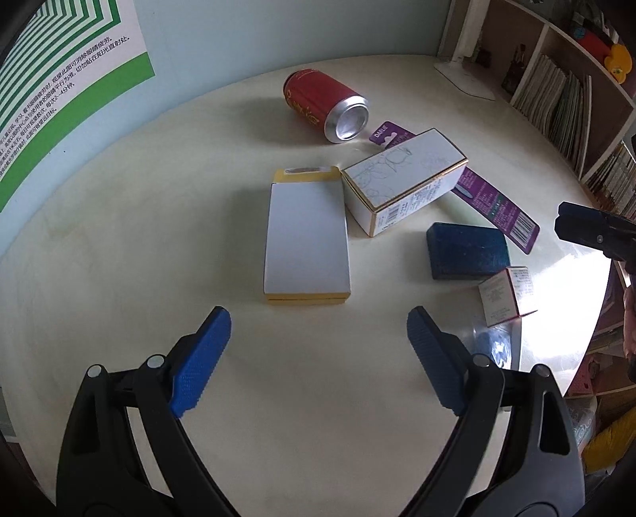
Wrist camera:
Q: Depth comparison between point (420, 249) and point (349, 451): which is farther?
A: point (420, 249)
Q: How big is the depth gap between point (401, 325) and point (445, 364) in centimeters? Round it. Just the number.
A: 11
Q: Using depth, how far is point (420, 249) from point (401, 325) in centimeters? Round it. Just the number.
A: 7
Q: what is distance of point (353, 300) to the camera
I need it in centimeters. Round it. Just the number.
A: 19
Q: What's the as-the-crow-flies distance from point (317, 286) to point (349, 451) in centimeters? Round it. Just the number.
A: 13
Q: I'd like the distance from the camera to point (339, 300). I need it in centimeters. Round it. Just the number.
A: 18
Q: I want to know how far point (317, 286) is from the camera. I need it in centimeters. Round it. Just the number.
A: 16
